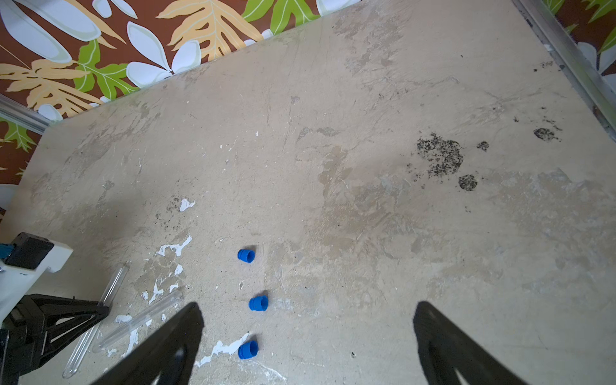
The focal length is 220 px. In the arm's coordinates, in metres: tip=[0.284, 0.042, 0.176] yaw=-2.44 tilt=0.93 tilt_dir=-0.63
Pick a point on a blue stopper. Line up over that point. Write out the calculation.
Blue stopper: pixel (249, 349)
Spot straight below the gripper: (353, 305)
Error right in the image: about -0.116 m
Error up in the image: about -0.043 m
Image right, in the arm's axes = (cos(yaw), sin(yaw)) = (cos(-2.44), sin(-2.44)) = (-0.764, -0.645)
Image up, in the arm's axes = (-sin(yaw), cos(yaw)) = (0.645, -0.764)
Move = error right * image right + error up * image up = -0.116 * (-0.764, -0.645) + (-0.043) * (0.645, -0.764) = (0.061, 0.108) m
Goal = tip + move = (0.284, 0.042) + (0.061, 0.108) = (0.345, 0.150) m
Distance to move = sqrt(0.061^2 + 0.108^2) = 0.124 m
Lined up to begin with (within 0.02 m)? 0.124 >= 0.02, so no
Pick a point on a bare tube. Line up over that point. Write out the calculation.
Bare tube: pixel (114, 284)
Spot straight below the gripper: (353, 305)
Error right in the image: about -0.380 m
Error up in the image: about 0.023 m
Image right, in the arm's axes = (cos(yaw), sin(yaw)) = (cos(-2.44), sin(-2.44)) = (-0.764, -0.645)
Image up, in the arm's axes = (-sin(yaw), cos(yaw)) = (0.645, -0.764)
Move = error right * image right + error up * image up = -0.380 * (-0.764, -0.645) + 0.023 * (0.645, -0.764) = (0.305, 0.228) m
Goal = tip + move = (0.284, 0.042) + (0.305, 0.228) = (0.589, 0.270) m
Distance to move = sqrt(0.305^2 + 0.228^2) = 0.381 m
Lined up to begin with (within 0.02 m)? 0.381 >= 0.02, so no
